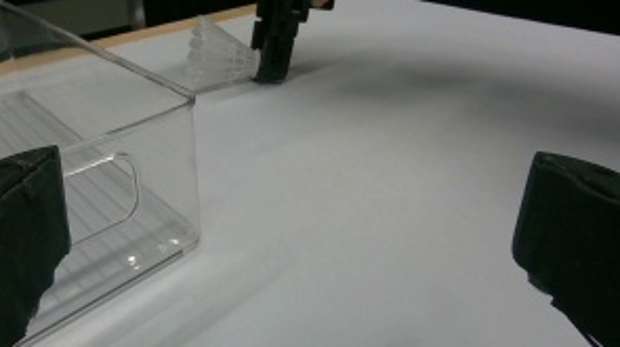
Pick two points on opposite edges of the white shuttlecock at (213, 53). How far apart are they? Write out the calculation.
Actual span ≈ 5.8 cm
Edges: (190, 53), (257, 53)
Span in the image = 257 − 190 = 67 px
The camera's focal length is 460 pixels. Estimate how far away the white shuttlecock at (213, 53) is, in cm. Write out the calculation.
Depth = focal length × actual span ÷ span in the image = 460 × 5.8 ÷ 67 = 39.8 cm
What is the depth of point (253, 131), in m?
0.329
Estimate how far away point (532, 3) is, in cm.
63.2
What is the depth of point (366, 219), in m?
0.247
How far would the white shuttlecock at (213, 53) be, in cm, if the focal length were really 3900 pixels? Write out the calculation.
Depth = focal length × actual span ÷ span in the image = 3900 × 5.8 ÷ 67 = 337.6 cm
